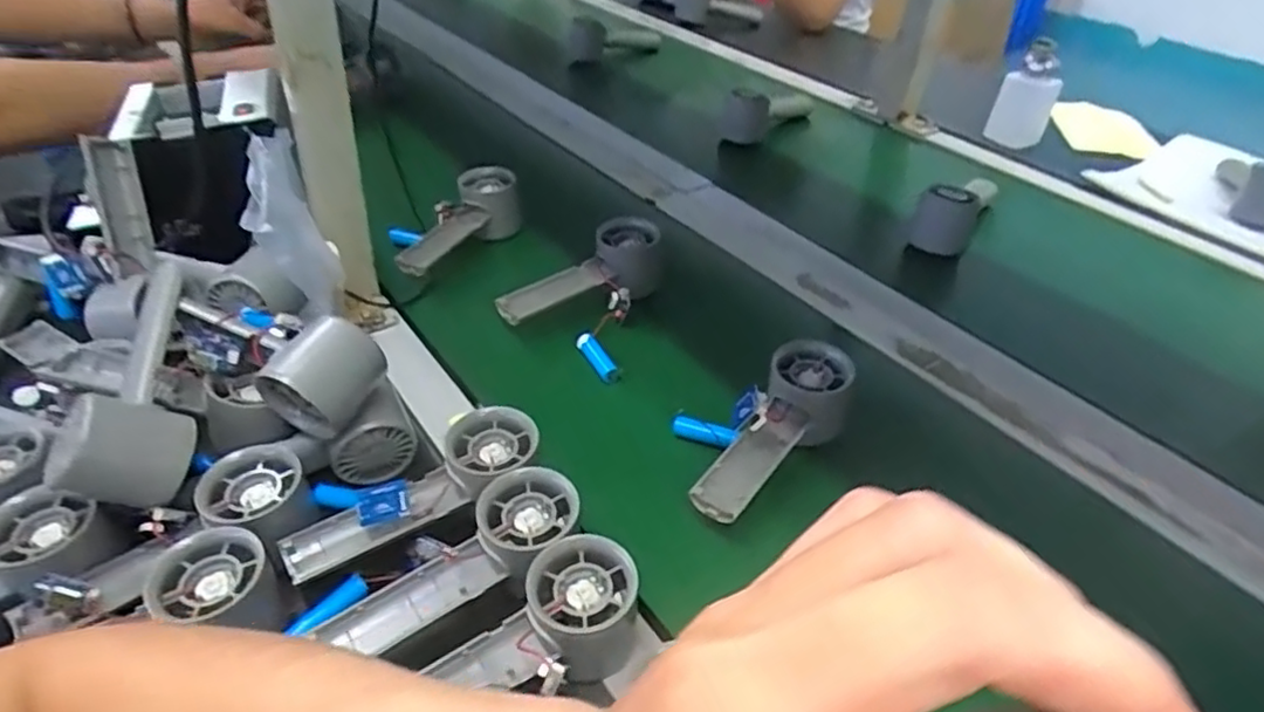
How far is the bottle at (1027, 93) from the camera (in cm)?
91.8
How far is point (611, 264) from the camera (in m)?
0.635
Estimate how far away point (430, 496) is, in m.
0.438
